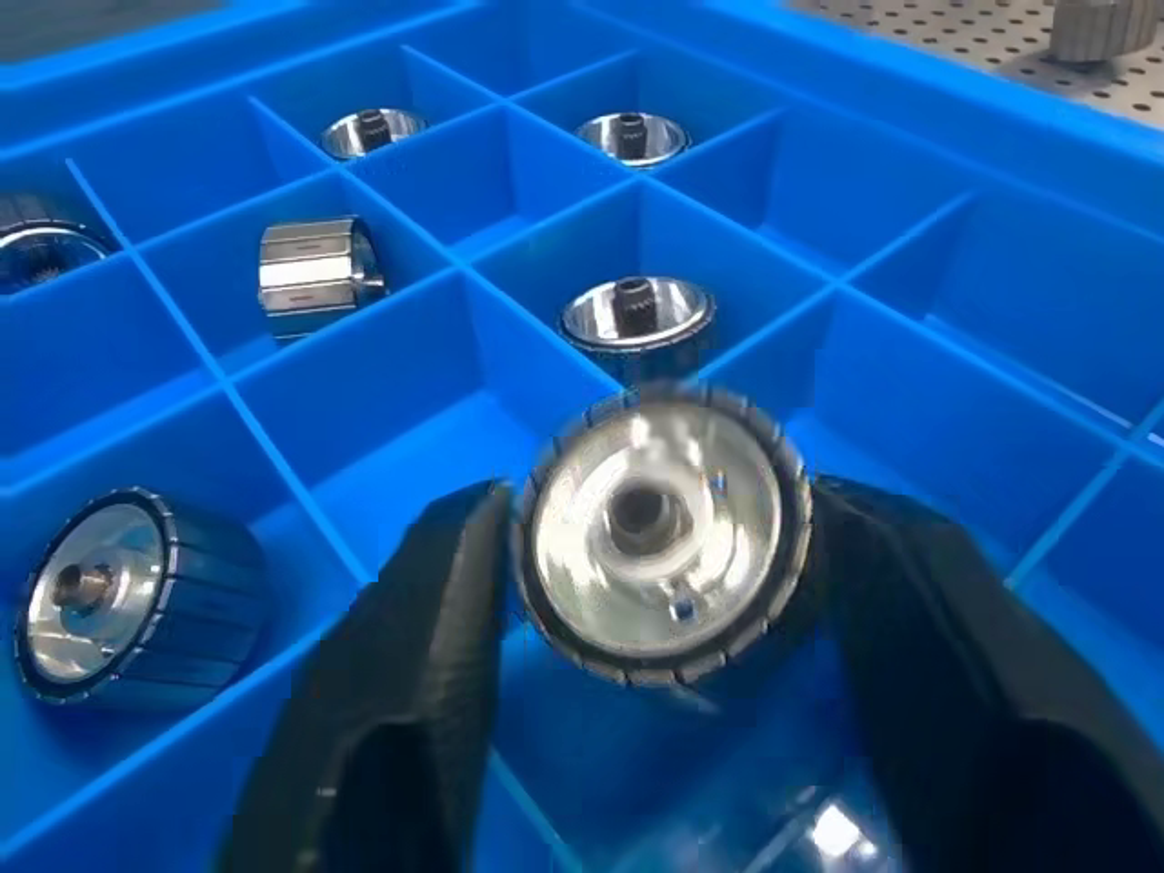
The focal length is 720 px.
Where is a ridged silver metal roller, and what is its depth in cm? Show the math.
Pixel: (142, 613)
Edge pixels: (32, 573), (249, 651)
Size in pixels = sqrt((249 - 32)**2 + (651 - 573)**2) = 231 px
Real size ~ 3.9 cm
Depth = focal length * real size / size in pixels = 720 * 3.9 / 231 = 12.2 cm
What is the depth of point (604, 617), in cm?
8.9
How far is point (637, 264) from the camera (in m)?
0.179
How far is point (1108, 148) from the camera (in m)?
0.138
